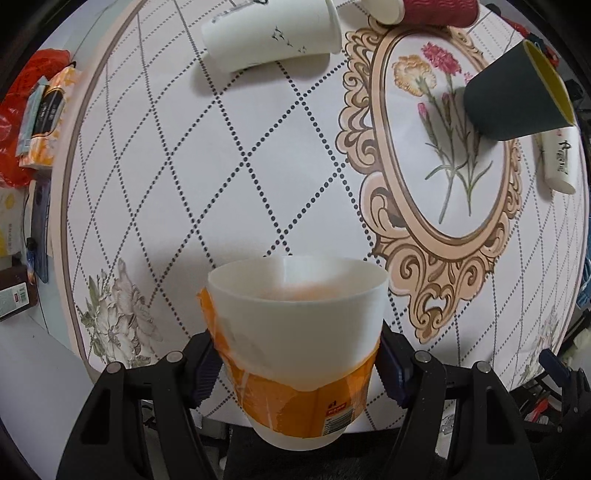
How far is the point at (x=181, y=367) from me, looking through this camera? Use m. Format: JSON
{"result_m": 0.069}
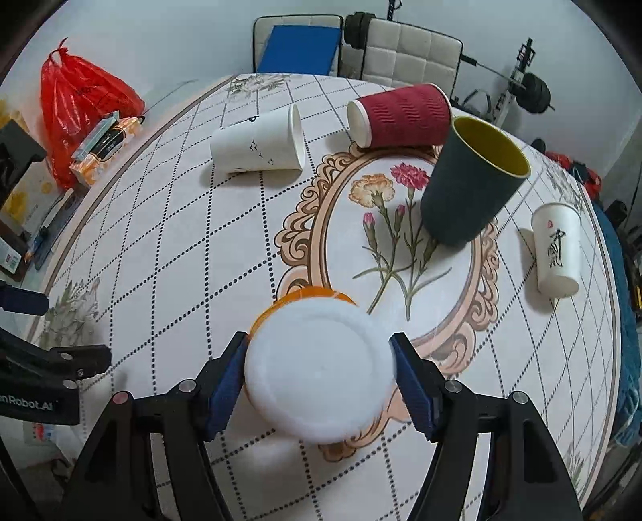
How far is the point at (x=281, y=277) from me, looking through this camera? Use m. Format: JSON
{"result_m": 0.203}
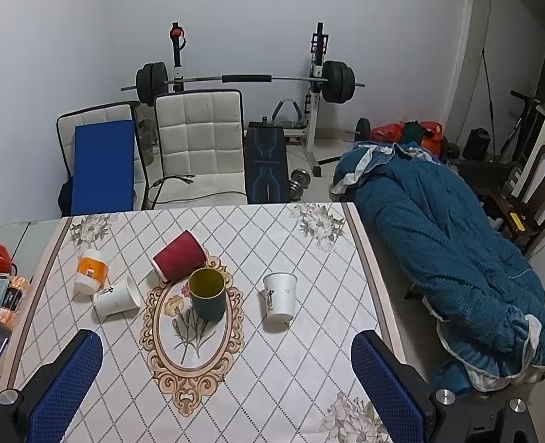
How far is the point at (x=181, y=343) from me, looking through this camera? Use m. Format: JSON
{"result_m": 0.556}
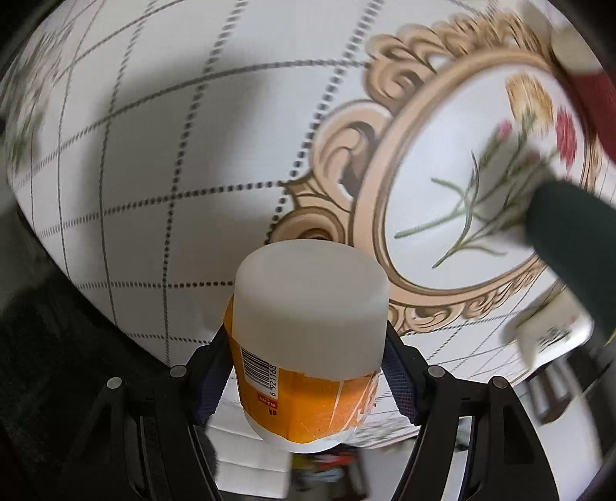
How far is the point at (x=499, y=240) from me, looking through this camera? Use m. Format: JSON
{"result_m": 0.094}
